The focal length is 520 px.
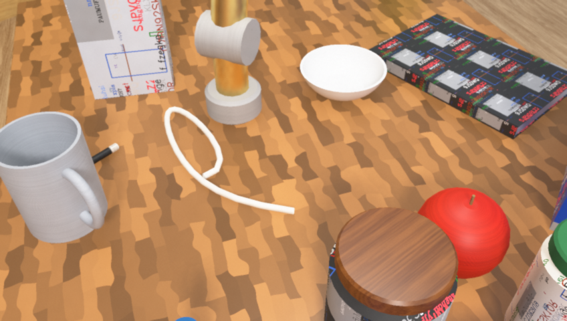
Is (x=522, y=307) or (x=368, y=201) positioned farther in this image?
(x=368, y=201)

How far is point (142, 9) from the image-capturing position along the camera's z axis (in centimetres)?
59.7

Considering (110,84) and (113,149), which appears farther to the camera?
(110,84)

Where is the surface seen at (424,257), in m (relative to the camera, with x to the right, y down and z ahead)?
(0.091, 0.063, 0.334)

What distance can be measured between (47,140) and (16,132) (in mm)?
30

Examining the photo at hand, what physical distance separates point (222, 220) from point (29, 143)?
7.84 inches

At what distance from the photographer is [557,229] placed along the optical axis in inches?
13.98

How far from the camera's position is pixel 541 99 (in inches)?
24.73

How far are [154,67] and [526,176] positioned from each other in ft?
1.497

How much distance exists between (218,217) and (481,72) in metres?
0.396

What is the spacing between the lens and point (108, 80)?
65.1cm

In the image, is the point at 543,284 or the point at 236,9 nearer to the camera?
the point at 543,284

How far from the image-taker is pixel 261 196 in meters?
0.540

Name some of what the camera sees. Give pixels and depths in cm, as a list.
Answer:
- jar (391, 269): 32.8 cm
- book (475, 73): 67.0 cm
- mug (52, 178): 44.6 cm
- bowl (343, 71): 69.9 cm

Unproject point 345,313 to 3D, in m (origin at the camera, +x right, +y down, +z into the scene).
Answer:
(0.041, 0.101, 0.341)

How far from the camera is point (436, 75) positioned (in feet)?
2.191

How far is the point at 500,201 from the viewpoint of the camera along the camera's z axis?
53.2 centimetres

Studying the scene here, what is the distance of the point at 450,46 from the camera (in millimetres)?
721
